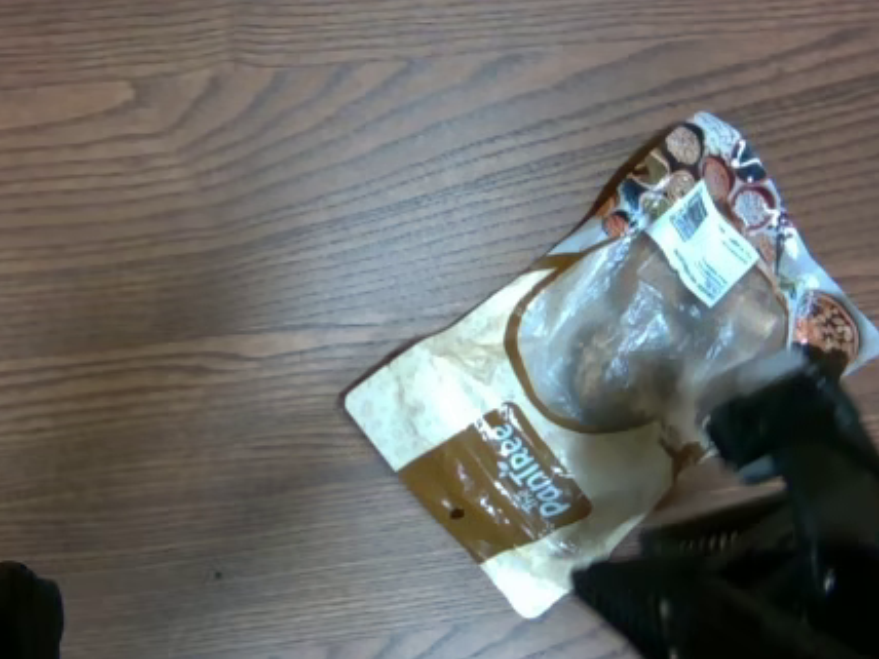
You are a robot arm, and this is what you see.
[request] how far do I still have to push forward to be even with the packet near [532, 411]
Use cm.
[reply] 21.0
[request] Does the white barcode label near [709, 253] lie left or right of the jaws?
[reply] right
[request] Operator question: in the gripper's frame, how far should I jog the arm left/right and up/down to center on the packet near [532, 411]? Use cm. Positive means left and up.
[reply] -7.9, -8.8
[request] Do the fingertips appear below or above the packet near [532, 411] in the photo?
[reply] below
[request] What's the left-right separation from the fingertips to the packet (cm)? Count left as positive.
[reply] -7.9
